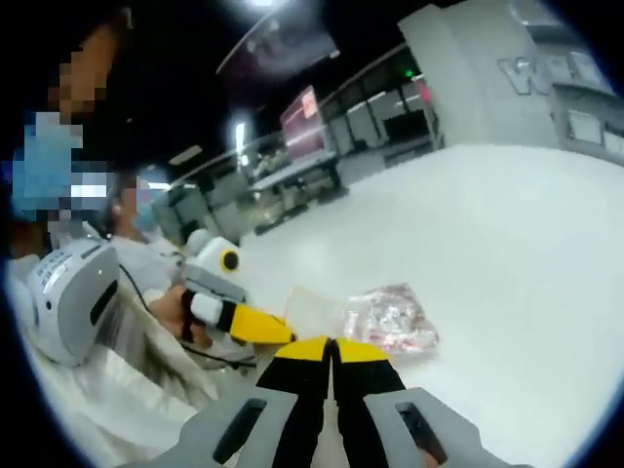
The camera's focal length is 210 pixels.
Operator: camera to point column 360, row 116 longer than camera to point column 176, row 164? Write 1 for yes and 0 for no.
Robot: 1
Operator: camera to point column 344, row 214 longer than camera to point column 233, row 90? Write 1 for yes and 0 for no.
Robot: 0
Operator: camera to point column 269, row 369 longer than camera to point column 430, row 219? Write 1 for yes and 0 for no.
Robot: 0
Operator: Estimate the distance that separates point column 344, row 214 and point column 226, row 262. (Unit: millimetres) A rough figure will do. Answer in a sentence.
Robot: I get 293 mm.
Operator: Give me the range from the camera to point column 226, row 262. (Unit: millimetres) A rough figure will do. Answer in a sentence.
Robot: I'd say 228 mm.
